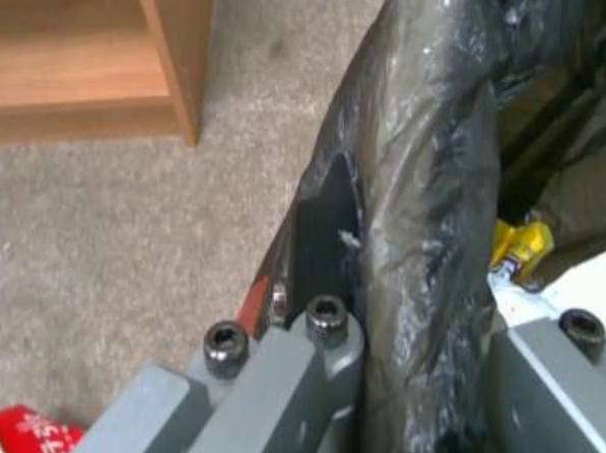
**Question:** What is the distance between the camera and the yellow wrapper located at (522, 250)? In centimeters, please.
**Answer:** approximately 28.2 cm

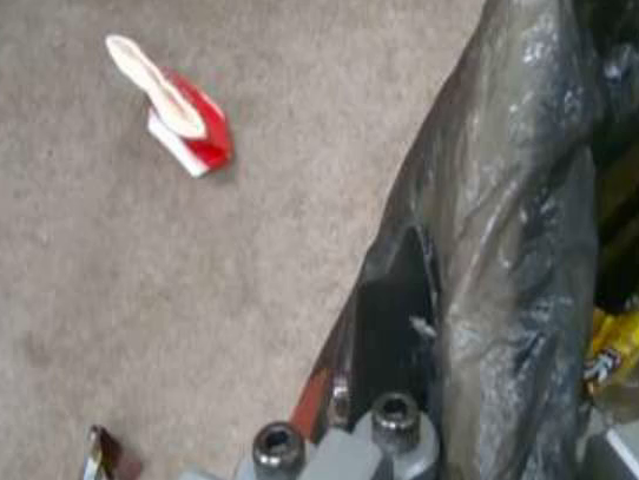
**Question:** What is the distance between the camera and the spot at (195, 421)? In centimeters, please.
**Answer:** approximately 53.1 cm

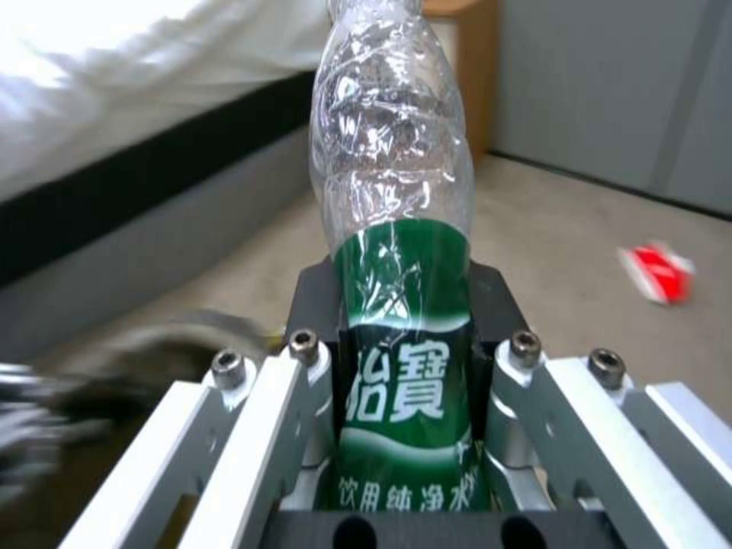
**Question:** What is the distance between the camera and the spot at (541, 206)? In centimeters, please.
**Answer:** approximately 118.2 cm

